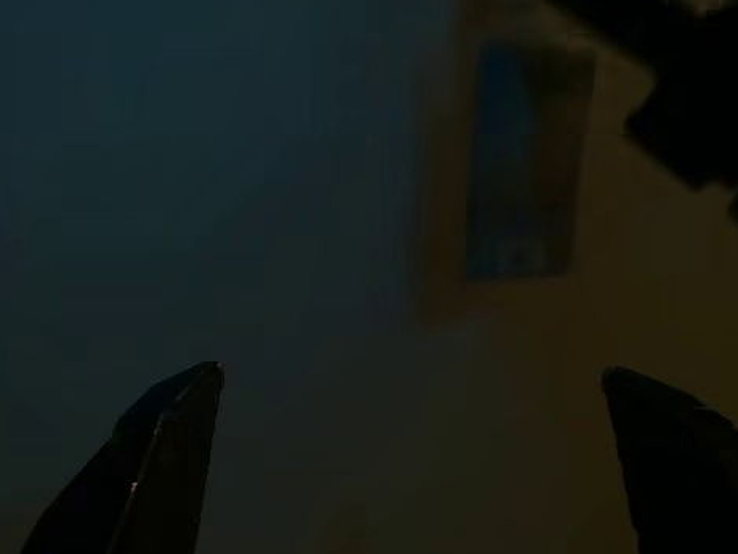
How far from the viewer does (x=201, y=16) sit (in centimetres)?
21.5

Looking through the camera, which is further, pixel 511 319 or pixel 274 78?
pixel 511 319

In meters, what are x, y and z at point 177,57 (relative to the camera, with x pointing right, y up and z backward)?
(-0.064, 0.073, -0.214)

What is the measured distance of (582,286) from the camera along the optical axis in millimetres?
307

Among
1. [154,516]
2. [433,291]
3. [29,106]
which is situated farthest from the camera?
[433,291]

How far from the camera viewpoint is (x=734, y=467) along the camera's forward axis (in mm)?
74

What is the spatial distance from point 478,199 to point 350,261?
0.06 meters

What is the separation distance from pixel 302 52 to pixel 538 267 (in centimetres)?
14.3

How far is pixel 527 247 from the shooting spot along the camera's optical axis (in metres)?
0.29

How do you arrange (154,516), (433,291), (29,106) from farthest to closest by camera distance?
(433,291), (29,106), (154,516)

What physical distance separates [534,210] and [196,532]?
8.99 inches

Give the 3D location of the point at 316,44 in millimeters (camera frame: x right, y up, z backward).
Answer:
(-19, 83, -232)

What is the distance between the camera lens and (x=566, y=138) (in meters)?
0.29

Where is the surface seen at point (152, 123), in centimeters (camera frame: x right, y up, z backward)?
(-7.3, 5.1, -21.4)

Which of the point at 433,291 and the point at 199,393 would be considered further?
the point at 433,291

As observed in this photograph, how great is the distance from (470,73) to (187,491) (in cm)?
21.5

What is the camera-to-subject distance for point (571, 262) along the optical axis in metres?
0.30

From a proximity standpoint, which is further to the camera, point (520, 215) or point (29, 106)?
point (520, 215)

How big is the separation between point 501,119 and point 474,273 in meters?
0.07

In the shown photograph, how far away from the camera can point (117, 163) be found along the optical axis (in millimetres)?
212

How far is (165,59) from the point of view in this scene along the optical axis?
0.21 meters

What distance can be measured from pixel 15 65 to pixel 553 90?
0.678 feet

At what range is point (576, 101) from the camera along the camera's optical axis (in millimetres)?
285
